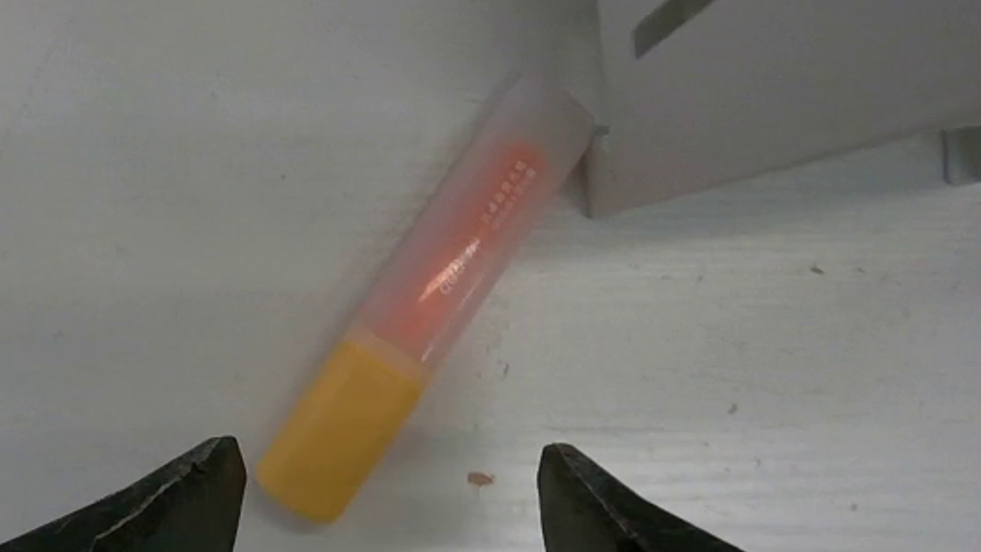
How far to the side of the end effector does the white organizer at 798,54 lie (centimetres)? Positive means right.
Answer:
5.8
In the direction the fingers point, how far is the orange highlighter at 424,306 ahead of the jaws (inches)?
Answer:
1.6
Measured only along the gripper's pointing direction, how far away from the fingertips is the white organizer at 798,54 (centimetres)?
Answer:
1.6
